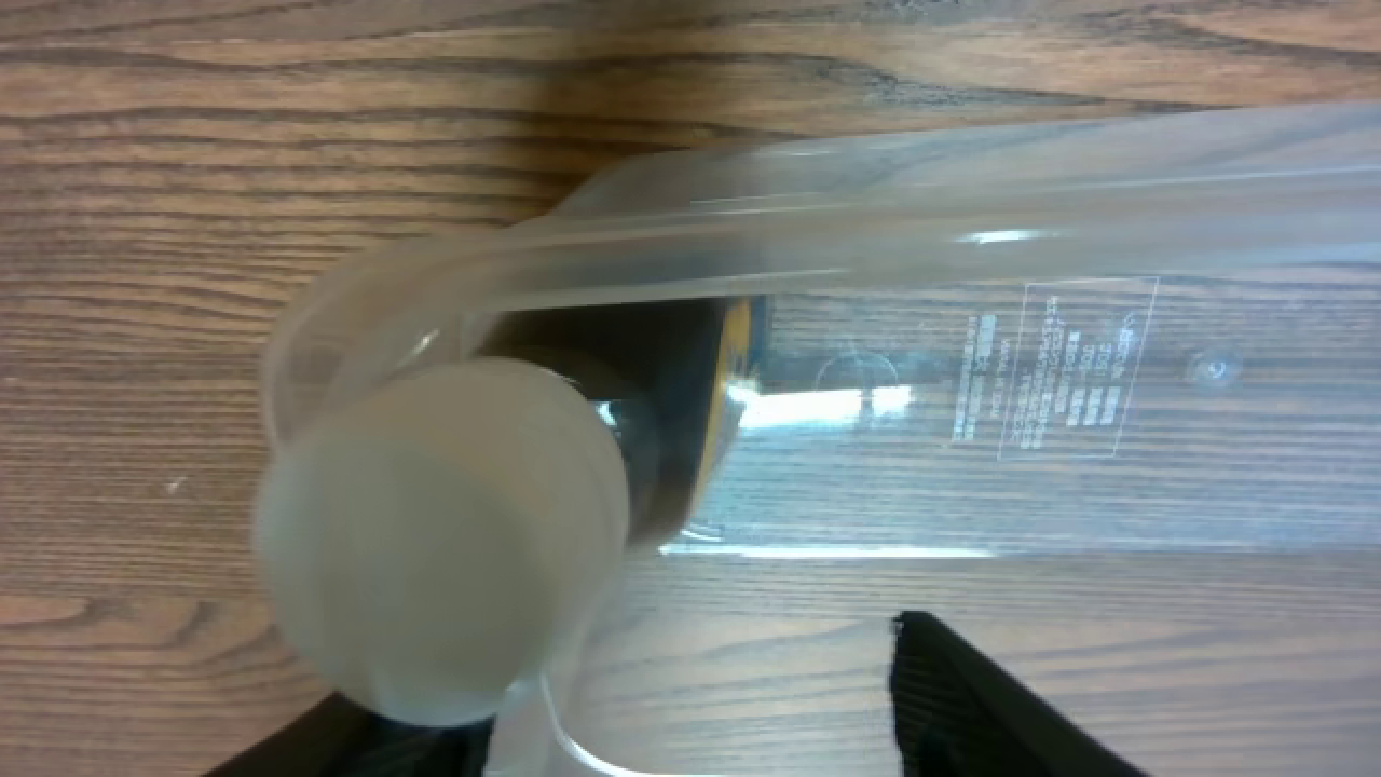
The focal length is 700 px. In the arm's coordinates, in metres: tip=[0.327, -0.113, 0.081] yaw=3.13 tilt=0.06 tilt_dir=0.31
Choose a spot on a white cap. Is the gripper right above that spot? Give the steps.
White cap: at (443, 514)
Spot straight below the gripper: (711, 362)
Offset right in the picture ≈ -0.020 m
Offset up in the picture ≈ 0.036 m (measured in the arm's xy plane; from this camera angle, the point appears below the landing spot)
Picture right, in the arm's axes = (cos(yaw), sin(yaw)) = (cos(3.13), sin(3.13)) = (-1.000, 0.012)
Picture up, in the arm's axes = (-sin(yaw), cos(yaw)) = (-0.012, -1.000)
Move = offset right · picture right + offset up · picture up = -0.020 · (-1.000, 0.012) + 0.036 · (-0.012, -1.000) = (0.020, -0.036) m
Goal = tip + move = (0.327, -0.113) + (0.020, -0.036) = (0.347, -0.149) m
Distance to move = √(0.020² + (-0.036)²) = 0.041 m
Lined up (within 0.02 m)? 0.041 ≥ 0.02, so no
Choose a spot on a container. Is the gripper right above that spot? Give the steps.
Container: at (1062, 398)
Spot straight below the gripper: (711, 362)
Offset right in the picture ≈ 0.087 m
Offset up in the picture ≈ -0.006 m
Picture right, in the arm's axes = (cos(yaw), sin(yaw)) = (cos(3.13), sin(3.13)) = (-1.000, 0.012)
Picture up, in the arm's axes = (-sin(yaw), cos(yaw)) = (-0.012, -1.000)
Move = offset right · picture right + offset up · picture up = 0.087 · (-1.000, 0.012) + (-0.006) · (-0.012, -1.000) = (-0.087, 0.007) m
Goal = tip + move = (0.327, -0.113) + (-0.087, 0.007) = (0.240, -0.106) m
Distance to move = √((-0.087)² + 0.007²) = 0.087 m
Lined up (within 0.02 m)? 0.087 ≥ 0.02, so no
